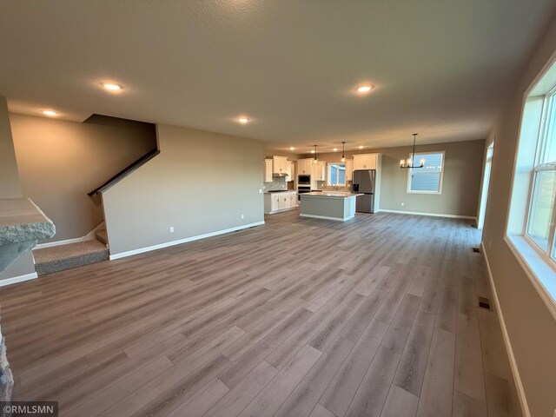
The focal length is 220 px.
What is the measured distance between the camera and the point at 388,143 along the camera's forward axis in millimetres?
7633

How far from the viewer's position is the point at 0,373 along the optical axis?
102 centimetres

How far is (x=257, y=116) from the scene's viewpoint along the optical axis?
158 inches

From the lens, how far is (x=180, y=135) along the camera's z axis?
484cm

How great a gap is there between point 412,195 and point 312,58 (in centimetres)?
794

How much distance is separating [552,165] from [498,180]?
1.95m

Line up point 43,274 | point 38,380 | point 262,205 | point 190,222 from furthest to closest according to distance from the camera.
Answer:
point 262,205 > point 190,222 > point 43,274 > point 38,380

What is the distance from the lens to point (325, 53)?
6.44 ft

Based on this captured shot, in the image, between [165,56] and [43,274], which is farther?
[43,274]

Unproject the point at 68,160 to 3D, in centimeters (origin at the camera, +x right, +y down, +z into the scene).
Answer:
(-411, -95, 440)

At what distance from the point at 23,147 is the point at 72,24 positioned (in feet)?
12.6

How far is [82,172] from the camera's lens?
460cm

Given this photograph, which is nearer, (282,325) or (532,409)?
(532,409)

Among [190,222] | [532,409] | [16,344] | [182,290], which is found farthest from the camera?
[190,222]

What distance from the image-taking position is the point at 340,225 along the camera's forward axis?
22.0ft

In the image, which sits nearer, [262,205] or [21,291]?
[21,291]

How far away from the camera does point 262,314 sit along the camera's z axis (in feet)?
7.91

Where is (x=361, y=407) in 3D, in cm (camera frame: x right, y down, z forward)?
(54, 129, 145)

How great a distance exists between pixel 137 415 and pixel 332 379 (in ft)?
4.26

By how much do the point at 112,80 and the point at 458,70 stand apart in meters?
3.68

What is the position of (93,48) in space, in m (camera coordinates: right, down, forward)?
(-1.53, -1.33, 1.86)

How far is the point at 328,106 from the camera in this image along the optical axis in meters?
3.43

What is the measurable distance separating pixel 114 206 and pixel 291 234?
3.80 meters
